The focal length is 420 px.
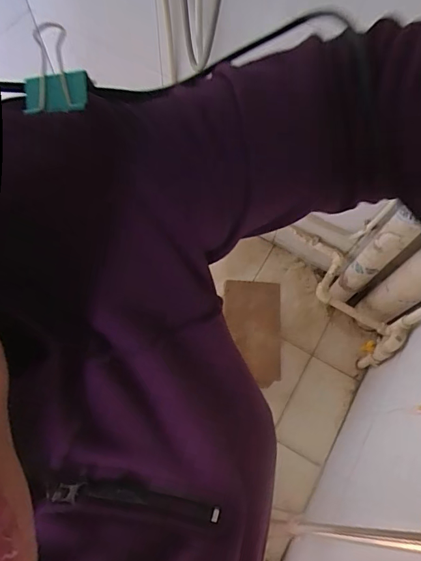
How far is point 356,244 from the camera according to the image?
1344 millimetres

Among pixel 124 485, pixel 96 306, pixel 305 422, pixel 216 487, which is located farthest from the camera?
pixel 305 422

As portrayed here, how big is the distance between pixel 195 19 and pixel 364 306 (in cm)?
99.5

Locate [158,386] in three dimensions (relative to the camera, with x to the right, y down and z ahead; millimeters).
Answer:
(-29, 59, 236)

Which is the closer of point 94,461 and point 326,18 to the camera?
point 94,461

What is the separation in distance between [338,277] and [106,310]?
138.2 cm

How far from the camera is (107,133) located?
0.200m

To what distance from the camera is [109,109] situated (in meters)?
0.204

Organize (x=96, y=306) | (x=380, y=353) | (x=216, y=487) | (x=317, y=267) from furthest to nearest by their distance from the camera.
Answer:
(x=317, y=267)
(x=380, y=353)
(x=216, y=487)
(x=96, y=306)

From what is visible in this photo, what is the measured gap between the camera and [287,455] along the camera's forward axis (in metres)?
1.338

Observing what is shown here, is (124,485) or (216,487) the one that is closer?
(124,485)

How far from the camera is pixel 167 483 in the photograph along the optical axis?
0.248 metres

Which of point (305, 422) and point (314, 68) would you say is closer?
point (314, 68)

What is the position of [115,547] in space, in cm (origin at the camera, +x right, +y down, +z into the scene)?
(-4.8, 13.5, 21.6)

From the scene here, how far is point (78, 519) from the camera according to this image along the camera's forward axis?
205 millimetres

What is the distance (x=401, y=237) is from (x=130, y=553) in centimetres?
98.9

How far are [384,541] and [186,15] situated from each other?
110.8 cm

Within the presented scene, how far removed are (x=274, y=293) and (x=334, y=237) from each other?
280mm

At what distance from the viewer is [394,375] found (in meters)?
1.341

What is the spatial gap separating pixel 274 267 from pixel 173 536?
1.414m

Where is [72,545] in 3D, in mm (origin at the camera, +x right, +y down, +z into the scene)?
(-65, 124, 199)

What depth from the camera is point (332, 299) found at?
135.3cm

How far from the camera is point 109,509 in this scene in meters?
0.220
